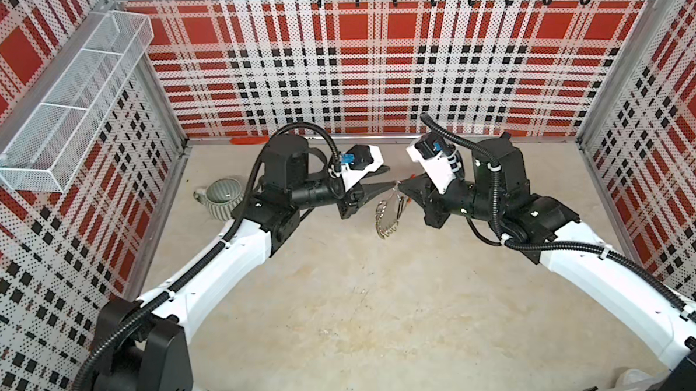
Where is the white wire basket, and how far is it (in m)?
(120, 43), 0.919 m
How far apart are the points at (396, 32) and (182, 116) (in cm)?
65.5
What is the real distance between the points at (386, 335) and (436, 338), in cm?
10.3
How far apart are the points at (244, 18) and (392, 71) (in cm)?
38.9
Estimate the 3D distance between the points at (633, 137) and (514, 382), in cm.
67.7
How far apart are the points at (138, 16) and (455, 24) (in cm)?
70.8
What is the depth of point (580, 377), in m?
0.83
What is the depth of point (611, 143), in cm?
117.0
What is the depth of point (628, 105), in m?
1.09
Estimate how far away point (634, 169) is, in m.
1.06
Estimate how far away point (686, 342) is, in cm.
42.3
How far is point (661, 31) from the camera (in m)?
0.97
